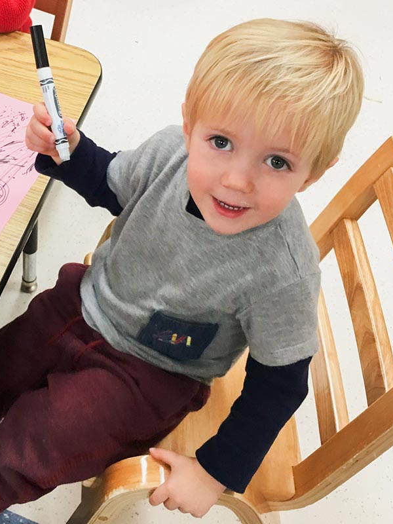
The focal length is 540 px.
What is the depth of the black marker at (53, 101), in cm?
59.2
